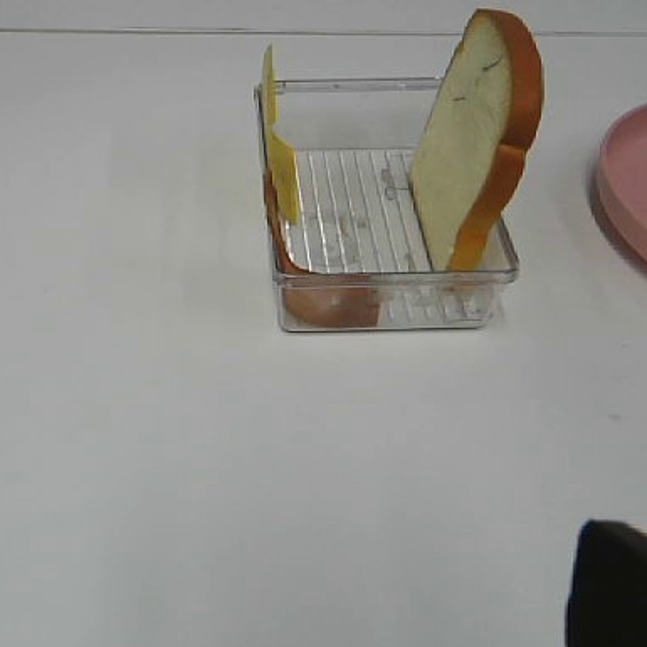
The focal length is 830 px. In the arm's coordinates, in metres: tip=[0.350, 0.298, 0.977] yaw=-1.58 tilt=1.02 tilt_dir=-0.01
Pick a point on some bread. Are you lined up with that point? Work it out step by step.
Bread: at (478, 135)
Where the gripper would land if it went straight down: below the picture
Offset right in the picture: about 0.133 m
Offset up in the picture: about 0.330 m
Picture right, in the arm's axes = (cos(yaw), sin(yaw)) = (cos(-1.58), sin(-1.58)) = (-0.009, -1.000)
Picture up, in the arm's axes = (-sin(yaw), cos(yaw)) = (1.000, -0.009)
Move = offset right * picture right + offset up * picture up = 0.133 * (-0.009, -1.000) + 0.330 * (1.000, -0.009) = (0.329, -0.136) m
Target = tip + move = (0.350, 0.298) + (0.329, -0.136) = (0.679, 0.162) m
Length of the move = sqrt(0.329^2 + (-0.136)^2) = 0.356 m
Lined up (within 0.02 m)? 0.356 >= 0.02, so no
